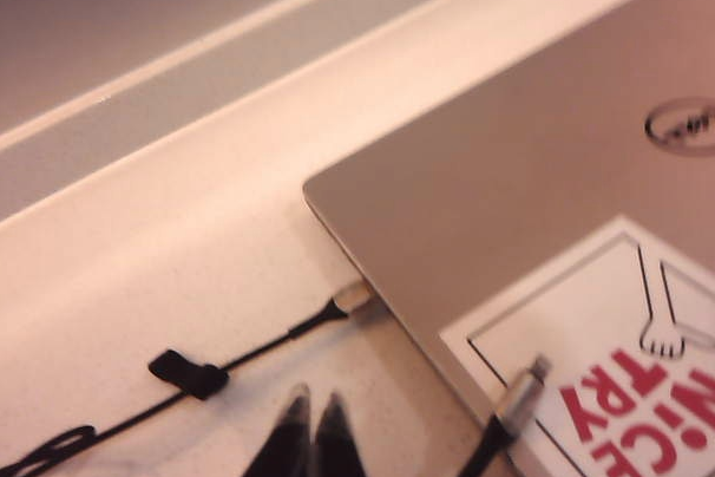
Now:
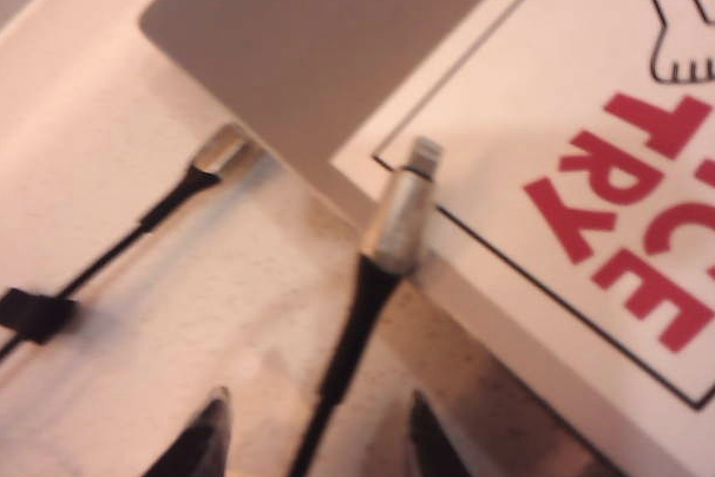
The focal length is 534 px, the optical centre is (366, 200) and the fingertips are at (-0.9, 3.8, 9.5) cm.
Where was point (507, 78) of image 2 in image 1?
[558, 318]
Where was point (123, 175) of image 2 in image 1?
[264, 287]
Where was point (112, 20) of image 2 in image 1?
[263, 163]
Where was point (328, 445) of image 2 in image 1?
out of view
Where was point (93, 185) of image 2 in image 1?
[239, 288]
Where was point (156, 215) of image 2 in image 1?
[301, 329]
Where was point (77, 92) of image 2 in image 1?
[229, 210]
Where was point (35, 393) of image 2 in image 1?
[181, 436]
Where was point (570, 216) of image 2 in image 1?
[583, 414]
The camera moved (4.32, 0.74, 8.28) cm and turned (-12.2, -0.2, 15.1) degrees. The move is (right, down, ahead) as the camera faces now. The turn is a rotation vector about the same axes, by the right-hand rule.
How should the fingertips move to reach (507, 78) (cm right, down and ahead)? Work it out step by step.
Match in image 1: (558, 318)
Lens distortion: small
With the camera's turn undone = (558, 318) rotated by (12.2, 0.2, -15.1) degrees = (566, 151)
Shift in y = 151 - 78 = 73 px
Pixels from centre = 151 - 200 = -49 px
Depth = (focal length · move down - pixels from centre · move ahead) / shift = (534 · 0.74 - (-49) · 8.28) / 73 = (395.16 - (-405.72)) / 73 = 800.88 / 73 = 11.0 cm
Right of the camera = (x - centre x) · depth / focal length = (507 - 366) · 11.0 / 534 = 2.9 cm
Down from the camera = (y - centre y) · depth / focal length = (78 - 200) · 11.0 / 534 = -2.5 cm
From the fingertips = (right, down, depth) - fingertips = (2.9, -2.5, 11.0) - (-0.9, 3.8, 9.5) = (3.8, -6.3, 1.5) cm
Would closing now pinch that exact spot? no
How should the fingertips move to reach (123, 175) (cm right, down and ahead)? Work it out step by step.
Match in image 1: (264, 287)
Lens distortion: small
With the camera's turn undone = (264, 287) rotated by (12.2, 0.2, -15.1) degrees = (279, 197)
Shift in x = 279 - 123 = 156 px
Pixels from centre = 279 - 366 = -87 px
Depth = (focal length · move right - pixels from centre · move ahead) / shift = (534 · 4.32 - (-87) · 8.28) / 156 = (2306.88 - (-720.36)) / 156 = 3027.24 / 156 = 19.4 cm
Right of the camera = (x - centre x) · depth / focal length = (123 - 366) · 19.4 / 534 = -8.8 cm
Down from the camera = (y - centre y) · depth / focal length = (175 - 200) · 19.4 / 534 = -0.9 cm
From the fingertips = (right, down, depth) - fingertips = (-8.8, -0.9, 19.4) - (-0.9, 3.8, 9.5) = (-7.9, -4.7, 9.9) cm
Would closing now pinch that exact spot? no
